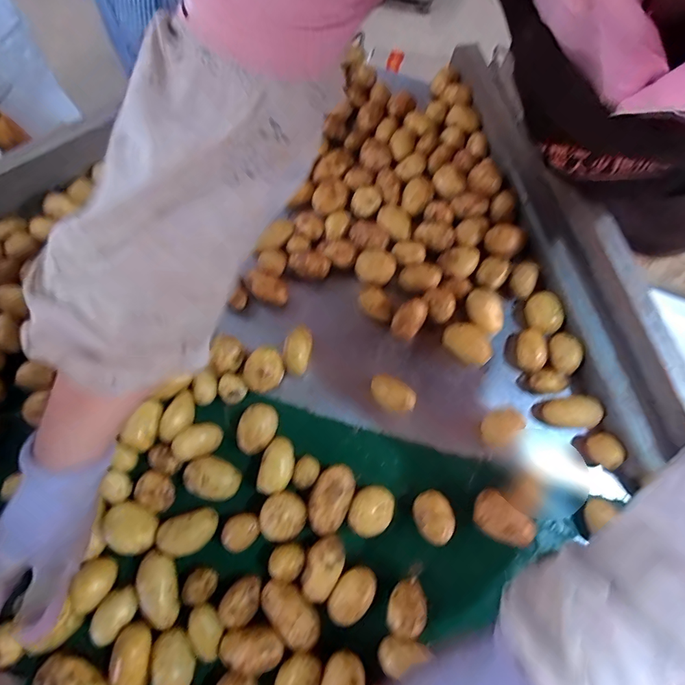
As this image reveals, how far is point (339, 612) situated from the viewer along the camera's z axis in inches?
14.90

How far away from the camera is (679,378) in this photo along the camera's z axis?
0.413 meters

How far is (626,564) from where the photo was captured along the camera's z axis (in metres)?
0.258

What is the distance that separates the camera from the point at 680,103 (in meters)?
0.177

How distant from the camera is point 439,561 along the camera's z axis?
1.351 ft

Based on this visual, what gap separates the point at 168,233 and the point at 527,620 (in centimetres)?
33.6

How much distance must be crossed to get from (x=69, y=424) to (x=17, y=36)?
144.5 cm

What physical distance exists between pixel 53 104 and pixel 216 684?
167.8 centimetres

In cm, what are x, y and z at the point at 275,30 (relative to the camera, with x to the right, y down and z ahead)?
(-3.2, -14.7, 19.0)

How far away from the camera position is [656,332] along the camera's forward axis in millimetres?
433

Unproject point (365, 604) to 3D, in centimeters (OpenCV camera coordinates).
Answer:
(2.2, 24.8, 38.2)

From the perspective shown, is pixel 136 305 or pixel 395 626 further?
pixel 395 626

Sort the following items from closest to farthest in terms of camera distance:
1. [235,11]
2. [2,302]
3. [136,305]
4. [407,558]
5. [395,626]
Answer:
[235,11]
[136,305]
[395,626]
[407,558]
[2,302]

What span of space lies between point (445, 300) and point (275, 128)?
305 mm

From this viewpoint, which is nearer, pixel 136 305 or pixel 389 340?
pixel 136 305

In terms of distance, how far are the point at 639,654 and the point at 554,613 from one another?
0.146 ft

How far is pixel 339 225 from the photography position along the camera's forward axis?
1.726 feet

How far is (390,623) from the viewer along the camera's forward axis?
1.235 feet

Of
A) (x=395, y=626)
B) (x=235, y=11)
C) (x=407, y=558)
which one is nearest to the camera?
(x=235, y=11)

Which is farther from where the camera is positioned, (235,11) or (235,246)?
(235,246)

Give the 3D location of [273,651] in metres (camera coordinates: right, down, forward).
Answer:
(-0.060, 0.270, 0.352)

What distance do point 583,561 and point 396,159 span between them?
0.506 m

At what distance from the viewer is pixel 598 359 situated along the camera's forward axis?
1.522 feet
